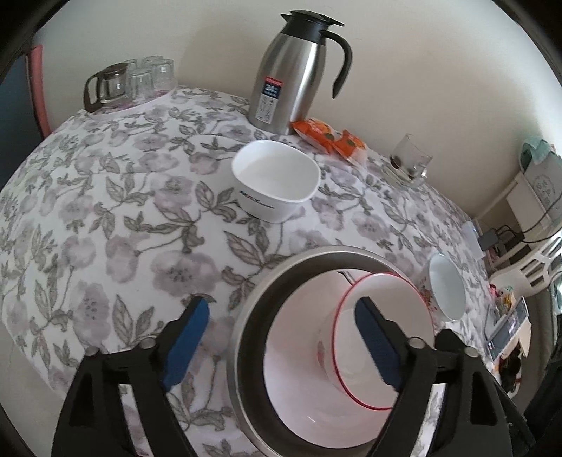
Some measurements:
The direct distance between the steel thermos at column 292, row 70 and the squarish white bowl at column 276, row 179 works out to 216 mm.
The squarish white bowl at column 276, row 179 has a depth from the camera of 323 mm.
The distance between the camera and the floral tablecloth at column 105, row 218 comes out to 220 mm.
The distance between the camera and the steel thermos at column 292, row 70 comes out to 299 mm.
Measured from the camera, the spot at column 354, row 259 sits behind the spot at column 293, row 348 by 57 mm.
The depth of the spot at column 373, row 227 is 341 mm.
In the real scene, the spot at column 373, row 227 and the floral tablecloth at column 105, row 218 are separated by 410 mm, point to point.
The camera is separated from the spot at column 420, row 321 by 162 mm.
